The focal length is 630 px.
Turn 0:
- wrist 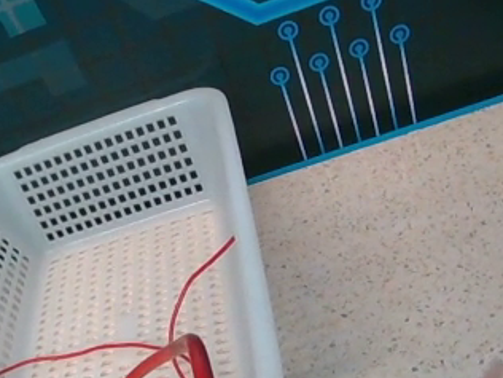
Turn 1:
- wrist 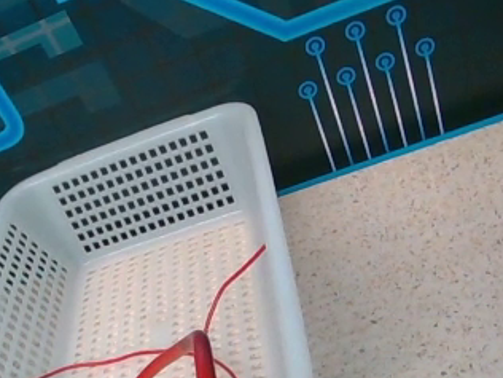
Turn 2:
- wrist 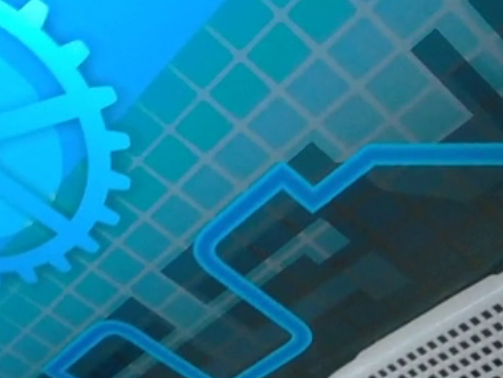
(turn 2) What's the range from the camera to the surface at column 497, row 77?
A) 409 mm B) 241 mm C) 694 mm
A
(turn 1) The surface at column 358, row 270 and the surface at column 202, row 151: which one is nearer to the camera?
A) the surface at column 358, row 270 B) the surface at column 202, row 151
A
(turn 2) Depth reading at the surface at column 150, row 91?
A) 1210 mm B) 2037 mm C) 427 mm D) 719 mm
C
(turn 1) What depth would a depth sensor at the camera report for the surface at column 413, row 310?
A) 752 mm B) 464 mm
B
